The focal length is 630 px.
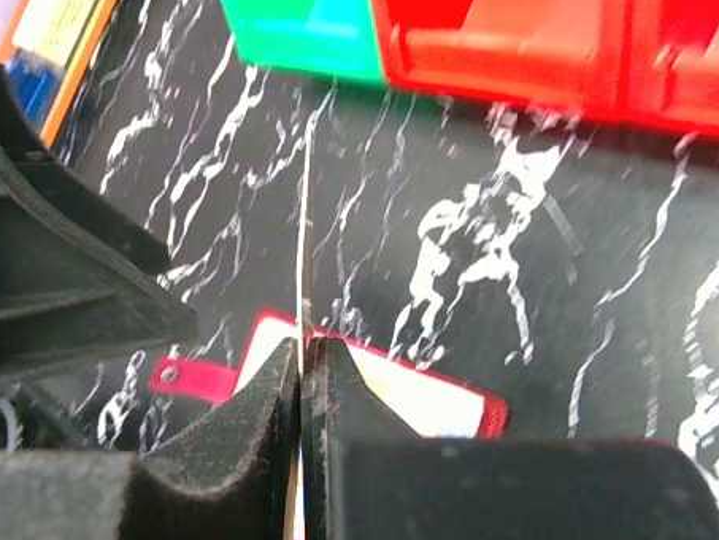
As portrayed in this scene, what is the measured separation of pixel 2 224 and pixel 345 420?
0.490 ft

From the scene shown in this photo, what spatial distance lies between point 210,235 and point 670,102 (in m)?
0.281

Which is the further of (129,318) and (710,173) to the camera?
(710,173)

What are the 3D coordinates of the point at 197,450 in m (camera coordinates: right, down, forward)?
(-0.021, 0.024, 0.080)

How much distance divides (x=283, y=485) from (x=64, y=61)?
0.575 m

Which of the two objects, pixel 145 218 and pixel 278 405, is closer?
pixel 278 405

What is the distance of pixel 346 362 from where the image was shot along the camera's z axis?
0.125 m

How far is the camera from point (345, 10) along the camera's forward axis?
385mm

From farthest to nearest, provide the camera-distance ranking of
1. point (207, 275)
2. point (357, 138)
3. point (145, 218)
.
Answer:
1. point (145, 218)
2. point (207, 275)
3. point (357, 138)

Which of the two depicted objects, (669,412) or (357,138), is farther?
(357,138)

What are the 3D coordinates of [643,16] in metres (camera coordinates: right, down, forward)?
(0.096, -0.085, 0.213)

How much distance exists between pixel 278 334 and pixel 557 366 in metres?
0.149

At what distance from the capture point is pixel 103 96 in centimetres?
54.5

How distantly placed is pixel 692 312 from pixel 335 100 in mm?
228

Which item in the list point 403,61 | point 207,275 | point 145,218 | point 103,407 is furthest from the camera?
point 145,218

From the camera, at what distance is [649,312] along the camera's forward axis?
244 mm

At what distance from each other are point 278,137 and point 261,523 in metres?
0.343

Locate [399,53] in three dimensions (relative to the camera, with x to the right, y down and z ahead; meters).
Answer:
(0.018, -0.101, 0.294)

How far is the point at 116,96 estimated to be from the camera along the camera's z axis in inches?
20.93

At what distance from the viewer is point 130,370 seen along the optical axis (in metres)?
0.424

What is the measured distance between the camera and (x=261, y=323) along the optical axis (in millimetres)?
349

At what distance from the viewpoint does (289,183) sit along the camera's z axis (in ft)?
1.243

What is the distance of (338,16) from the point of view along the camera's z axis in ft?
1.270
